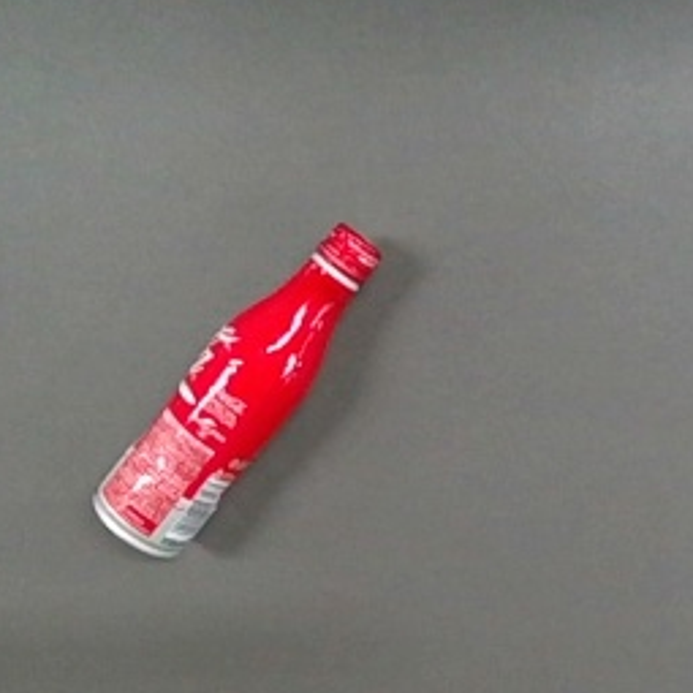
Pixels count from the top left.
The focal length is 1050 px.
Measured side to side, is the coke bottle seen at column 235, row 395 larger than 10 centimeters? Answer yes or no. No.
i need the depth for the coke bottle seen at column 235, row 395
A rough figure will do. Approx. 20 inches.
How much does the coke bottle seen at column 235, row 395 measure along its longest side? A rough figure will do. Approx. 7 inches.
